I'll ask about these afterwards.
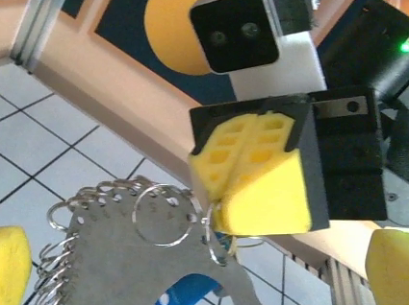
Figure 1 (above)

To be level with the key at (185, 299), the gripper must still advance 0.04 m.
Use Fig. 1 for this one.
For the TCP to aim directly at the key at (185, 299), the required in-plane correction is 0.00 m to the left and 0.07 m down.
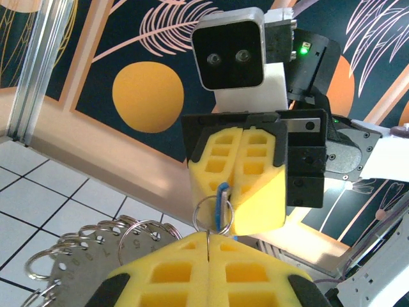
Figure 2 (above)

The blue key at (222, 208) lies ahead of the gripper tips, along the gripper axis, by 0.02 m.
